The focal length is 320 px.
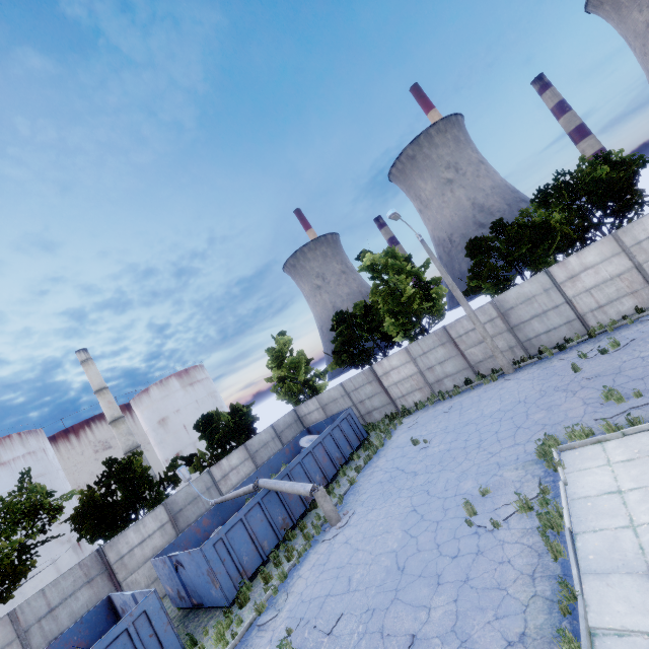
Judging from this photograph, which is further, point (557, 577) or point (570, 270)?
point (570, 270)

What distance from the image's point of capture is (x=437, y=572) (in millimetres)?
7535

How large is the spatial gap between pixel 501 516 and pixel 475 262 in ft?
51.9

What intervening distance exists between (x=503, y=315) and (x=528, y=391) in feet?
17.6

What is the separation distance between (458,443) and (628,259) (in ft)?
37.9

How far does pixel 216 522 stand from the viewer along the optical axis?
16.1m

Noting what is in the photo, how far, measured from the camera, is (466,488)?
9.91m

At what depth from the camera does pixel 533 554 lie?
6566 millimetres

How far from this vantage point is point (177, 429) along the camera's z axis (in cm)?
5122

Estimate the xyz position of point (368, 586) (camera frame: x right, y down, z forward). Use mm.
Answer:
(1141, 6778, 8391)

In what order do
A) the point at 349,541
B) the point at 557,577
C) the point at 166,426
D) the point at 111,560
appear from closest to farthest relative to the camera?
1. the point at 557,577
2. the point at 349,541
3. the point at 111,560
4. the point at 166,426

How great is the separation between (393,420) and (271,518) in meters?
9.94

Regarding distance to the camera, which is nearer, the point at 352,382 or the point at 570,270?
the point at 570,270

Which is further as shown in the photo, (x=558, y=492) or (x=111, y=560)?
(x=111, y=560)

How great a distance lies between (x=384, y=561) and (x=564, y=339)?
547 inches

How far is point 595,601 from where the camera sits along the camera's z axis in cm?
510

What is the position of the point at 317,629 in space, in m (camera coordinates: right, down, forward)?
(-0.16, 7.53, 8.02)

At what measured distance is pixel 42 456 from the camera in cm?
3841

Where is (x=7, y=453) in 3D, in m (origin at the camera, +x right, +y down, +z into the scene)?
(-34.67, 14.14, 35.50)

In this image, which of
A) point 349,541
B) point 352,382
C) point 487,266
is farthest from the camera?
point 352,382

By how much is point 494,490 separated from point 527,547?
231cm

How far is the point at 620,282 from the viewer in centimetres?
1502

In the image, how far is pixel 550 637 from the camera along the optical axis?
16.6 feet
